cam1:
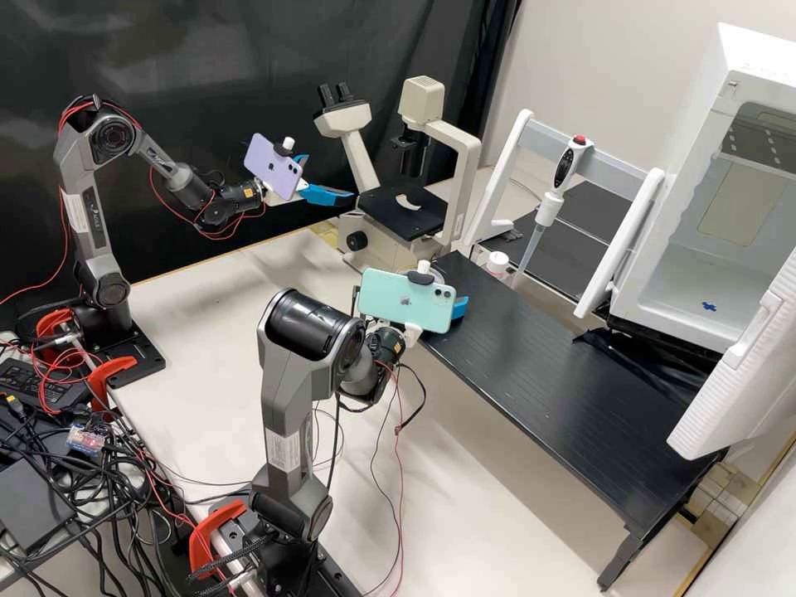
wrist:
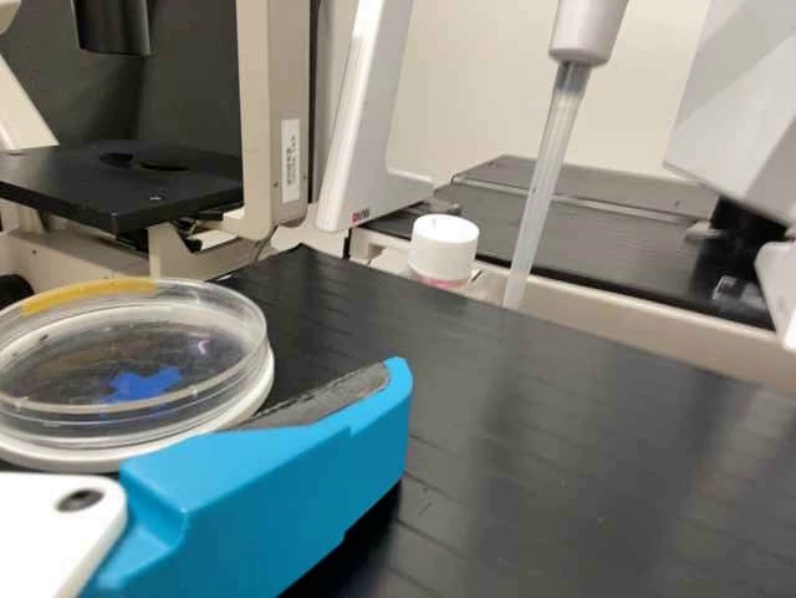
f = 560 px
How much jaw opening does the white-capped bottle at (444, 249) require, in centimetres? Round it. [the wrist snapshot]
4

